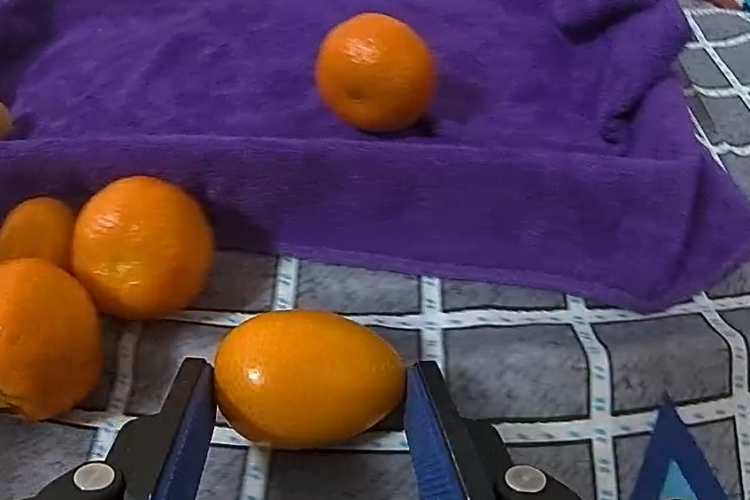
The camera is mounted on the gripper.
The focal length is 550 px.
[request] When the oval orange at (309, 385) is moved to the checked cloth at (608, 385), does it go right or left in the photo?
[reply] Right.
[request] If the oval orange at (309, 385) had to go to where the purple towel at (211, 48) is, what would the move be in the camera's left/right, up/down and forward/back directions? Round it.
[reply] Left: 2 inches, up: 5 inches and forward: 6 inches.
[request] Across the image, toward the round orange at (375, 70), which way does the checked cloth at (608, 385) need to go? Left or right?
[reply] Left.
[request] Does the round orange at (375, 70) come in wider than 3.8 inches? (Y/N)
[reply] N.
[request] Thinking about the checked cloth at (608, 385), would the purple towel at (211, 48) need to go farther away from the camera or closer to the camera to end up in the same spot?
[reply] Closer.
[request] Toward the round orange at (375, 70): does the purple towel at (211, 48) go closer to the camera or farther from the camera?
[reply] Closer.
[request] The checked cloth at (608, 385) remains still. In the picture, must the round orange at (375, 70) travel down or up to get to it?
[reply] Down.
